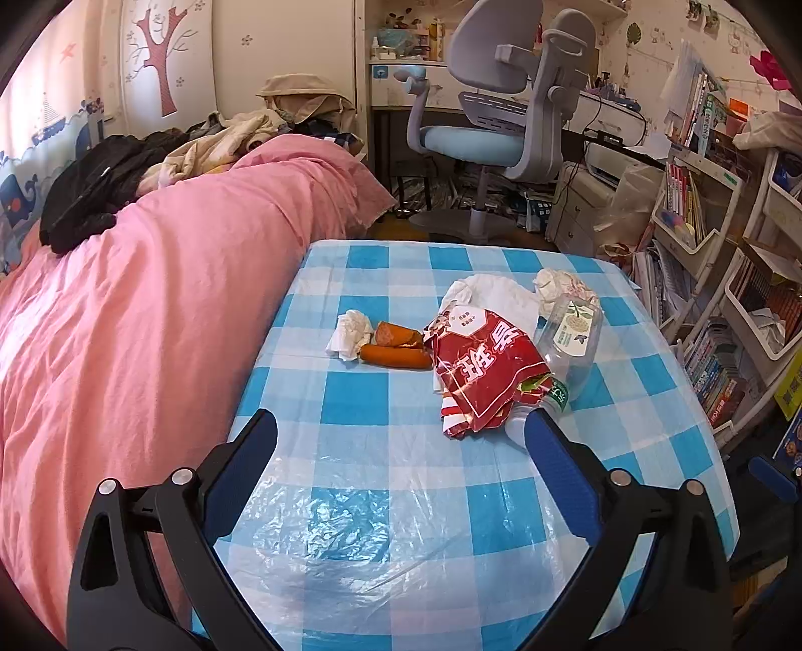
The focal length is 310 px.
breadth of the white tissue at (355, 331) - 34 mm
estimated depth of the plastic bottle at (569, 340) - 235 mm
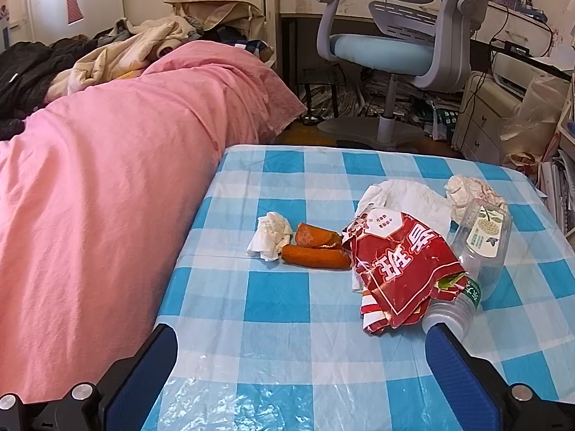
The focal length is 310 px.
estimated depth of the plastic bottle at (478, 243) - 242 mm
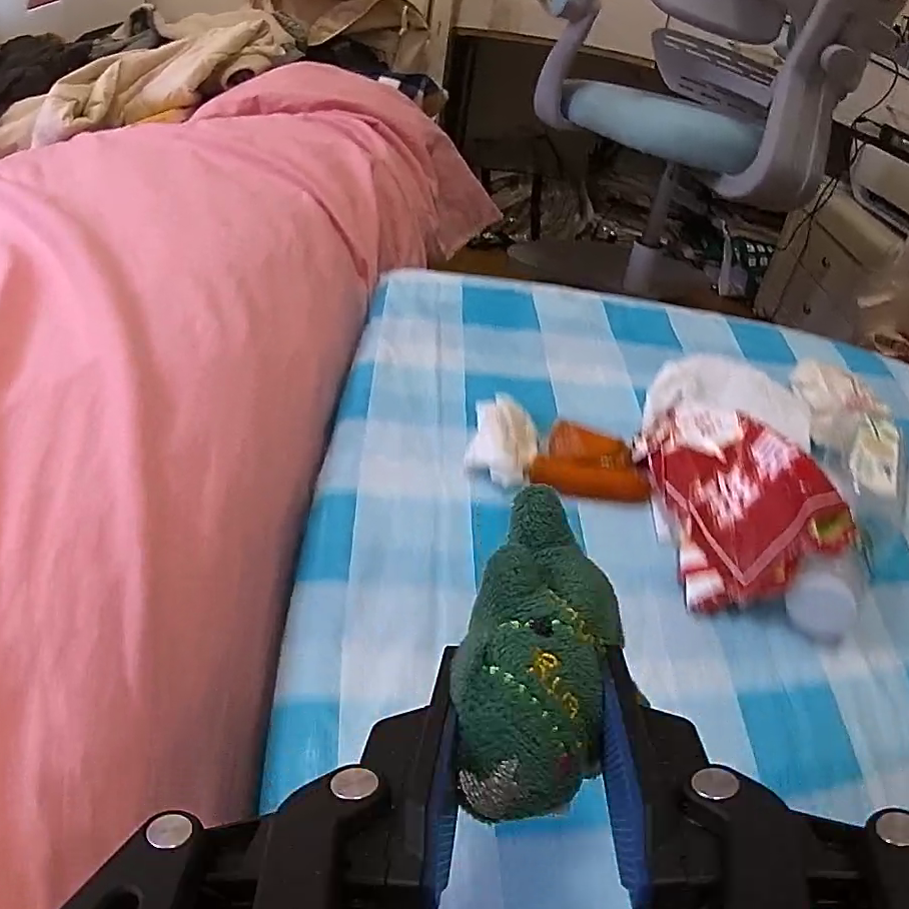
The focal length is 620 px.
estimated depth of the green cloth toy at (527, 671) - 96 mm
